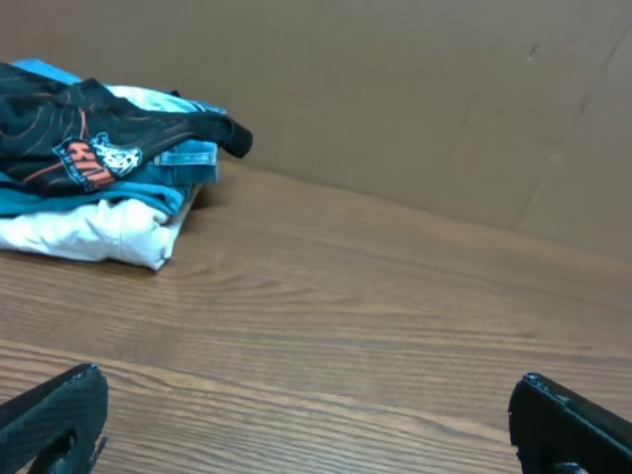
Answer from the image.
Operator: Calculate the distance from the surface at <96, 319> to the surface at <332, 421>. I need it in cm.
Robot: About 18 cm.
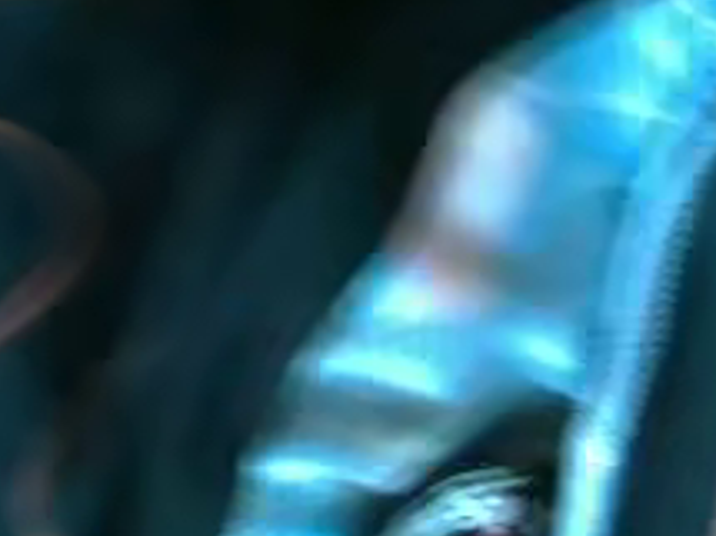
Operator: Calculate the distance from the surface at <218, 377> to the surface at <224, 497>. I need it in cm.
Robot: About 2 cm.
